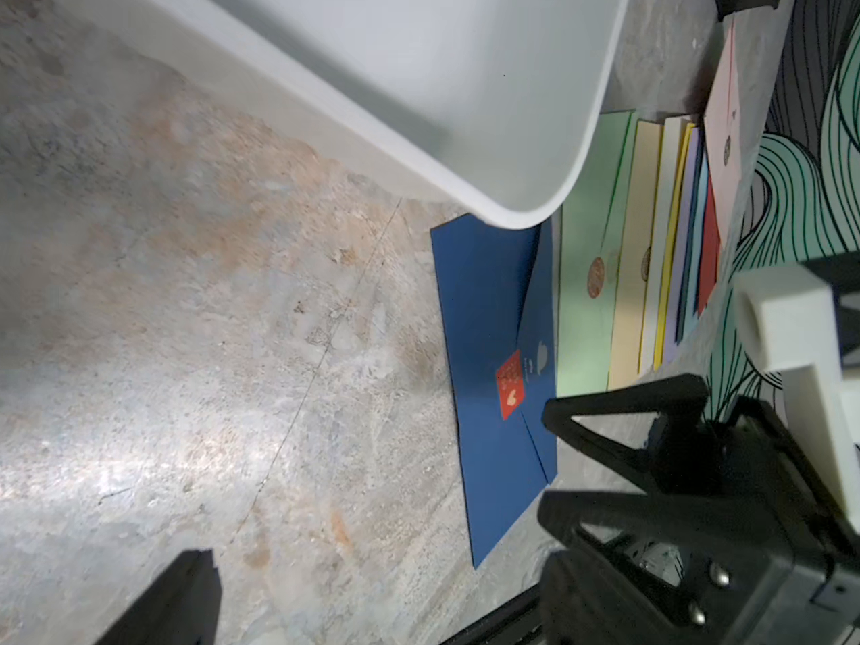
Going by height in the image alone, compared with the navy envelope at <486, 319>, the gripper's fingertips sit lower.
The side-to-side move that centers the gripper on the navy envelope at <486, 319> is 2.5 in right.
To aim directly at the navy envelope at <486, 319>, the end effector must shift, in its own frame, down.
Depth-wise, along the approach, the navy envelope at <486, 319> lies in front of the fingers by 6.8 in.
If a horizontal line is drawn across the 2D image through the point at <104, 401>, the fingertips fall below it.
